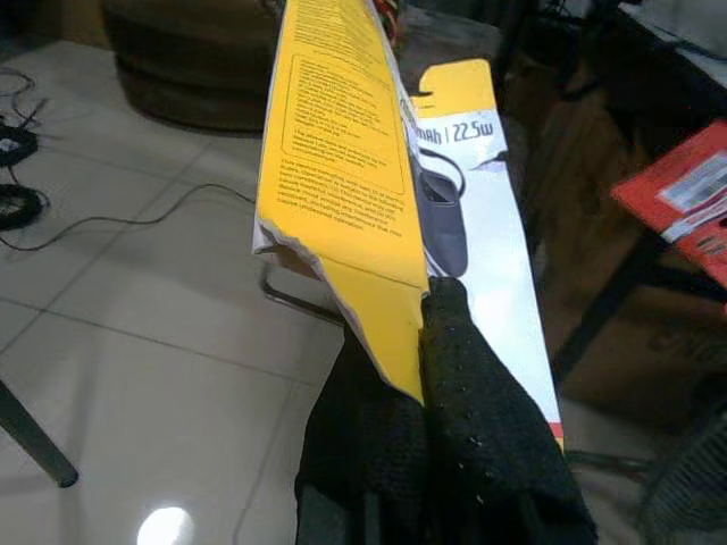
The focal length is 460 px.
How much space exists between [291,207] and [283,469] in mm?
830

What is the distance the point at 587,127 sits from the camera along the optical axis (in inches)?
38.41

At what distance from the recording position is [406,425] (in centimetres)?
6.2

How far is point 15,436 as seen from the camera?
1.950 feet

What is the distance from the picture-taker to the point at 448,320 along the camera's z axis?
0.08 m

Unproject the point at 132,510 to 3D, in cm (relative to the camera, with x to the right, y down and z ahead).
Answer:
(-38.2, 38.7, 72.5)

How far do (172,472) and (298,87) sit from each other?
83.8cm

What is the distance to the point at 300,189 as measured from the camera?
91 mm

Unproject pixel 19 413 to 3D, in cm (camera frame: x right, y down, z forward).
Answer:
(-45.2, 18.5, 58.0)

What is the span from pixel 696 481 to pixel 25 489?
97.2 centimetres

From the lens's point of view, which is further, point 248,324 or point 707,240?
point 248,324

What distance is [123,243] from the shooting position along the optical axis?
3.680 ft

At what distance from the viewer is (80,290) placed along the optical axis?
100.1cm

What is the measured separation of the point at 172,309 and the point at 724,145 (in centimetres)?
101.5

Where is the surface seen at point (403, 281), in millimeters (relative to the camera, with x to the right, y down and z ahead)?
(7, 2, 93)

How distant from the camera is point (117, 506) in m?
0.72

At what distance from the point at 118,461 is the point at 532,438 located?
89.5 centimetres

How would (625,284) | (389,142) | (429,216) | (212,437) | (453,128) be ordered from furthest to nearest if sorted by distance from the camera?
(212,437), (625,284), (453,128), (429,216), (389,142)

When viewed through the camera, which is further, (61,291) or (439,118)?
(61,291)

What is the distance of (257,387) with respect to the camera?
0.91 metres

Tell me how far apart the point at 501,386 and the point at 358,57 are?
0.349 ft

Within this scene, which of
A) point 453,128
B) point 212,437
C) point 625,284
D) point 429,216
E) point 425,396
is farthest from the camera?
point 212,437

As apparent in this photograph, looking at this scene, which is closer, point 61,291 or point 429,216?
point 429,216
